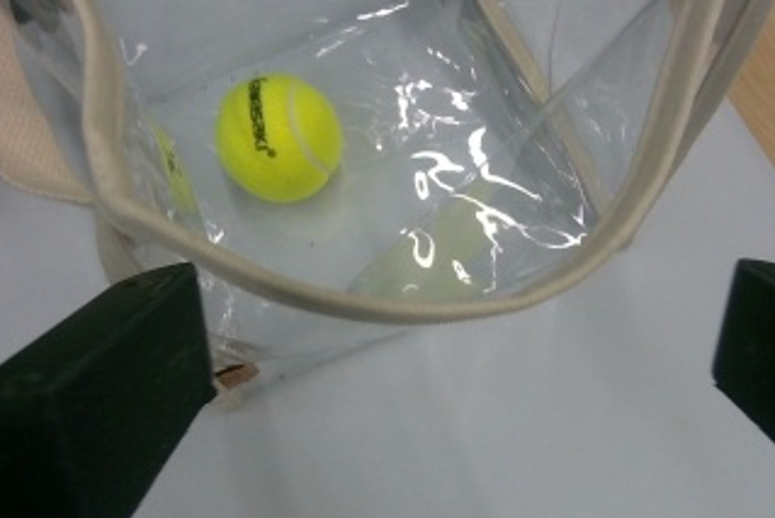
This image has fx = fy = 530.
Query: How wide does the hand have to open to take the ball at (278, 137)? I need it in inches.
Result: 2.6 in
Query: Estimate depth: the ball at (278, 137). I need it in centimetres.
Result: 27.2 cm
